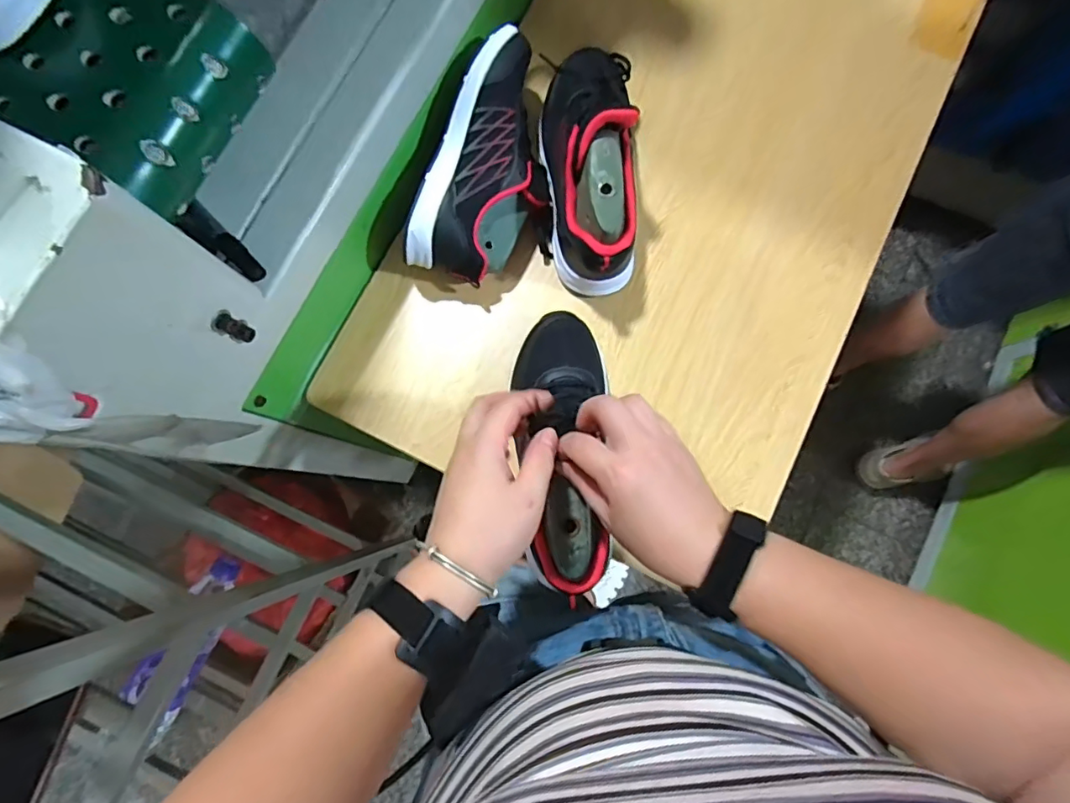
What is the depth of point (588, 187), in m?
0.49
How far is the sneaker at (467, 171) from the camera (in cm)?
54.4
